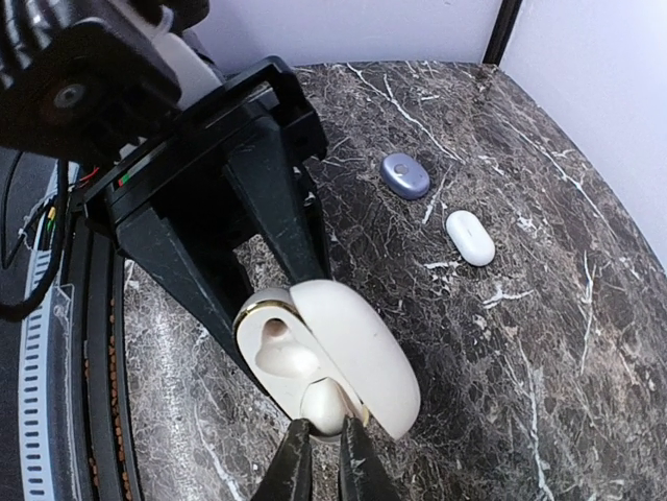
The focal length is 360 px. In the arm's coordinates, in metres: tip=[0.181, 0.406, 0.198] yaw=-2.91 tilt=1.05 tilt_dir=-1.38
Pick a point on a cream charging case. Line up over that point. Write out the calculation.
Cream charging case: pixel (329, 326)
Where the gripper would land: (324, 433)
Error right in the picture ≈ -0.001 m
Error up in the picture ≈ 0.022 m
Picture right, in the arm's axes = (cos(yaw), sin(yaw)) = (cos(-2.91), sin(-2.91)) = (-0.973, -0.230)
Picture up, in the arm's axes = (-sin(yaw), cos(yaw)) = (0.230, -0.973)
Move = error right × picture right + error up × picture up = -0.001 × (-0.973, -0.230) + 0.022 × (0.230, -0.973) = (0.006, -0.021) m
New position = tip + move = (0.181, 0.406) + (0.006, -0.021) = (0.187, 0.385) m
Length of the move = √(0.006² + (-0.021)²) = 0.022 m
Lined up to begin with (within 0.02 m)? 0.022 ≥ 0.02, so no
